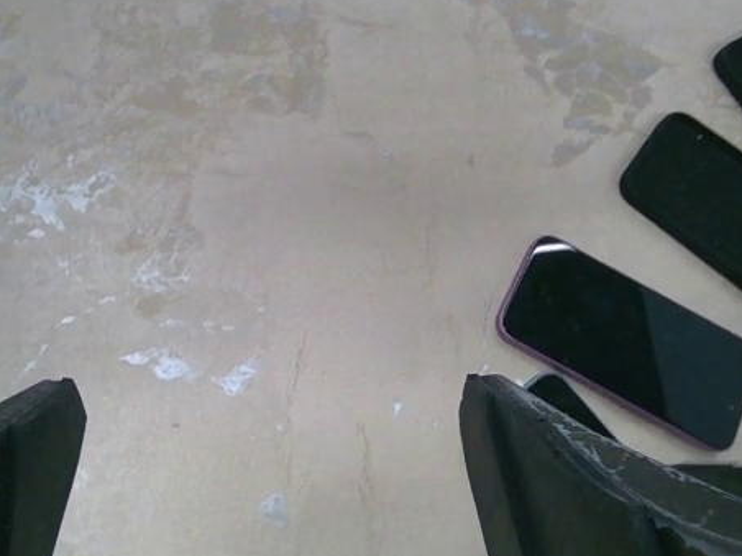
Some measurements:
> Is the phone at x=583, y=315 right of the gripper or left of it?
right
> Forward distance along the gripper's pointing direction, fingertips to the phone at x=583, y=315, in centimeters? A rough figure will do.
17
